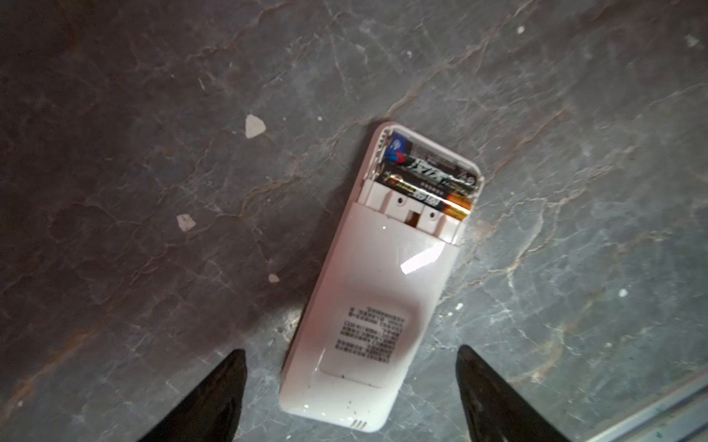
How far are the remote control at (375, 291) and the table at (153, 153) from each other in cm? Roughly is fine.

11 cm

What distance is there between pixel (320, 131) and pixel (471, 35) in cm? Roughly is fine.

8 cm

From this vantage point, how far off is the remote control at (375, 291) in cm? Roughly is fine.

11 cm

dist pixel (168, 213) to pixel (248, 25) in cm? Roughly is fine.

8 cm

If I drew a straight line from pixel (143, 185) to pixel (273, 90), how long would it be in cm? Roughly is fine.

7 cm

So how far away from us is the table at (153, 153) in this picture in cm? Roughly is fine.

10 cm

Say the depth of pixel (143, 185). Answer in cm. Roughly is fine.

10 cm

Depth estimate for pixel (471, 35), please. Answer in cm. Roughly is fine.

11 cm

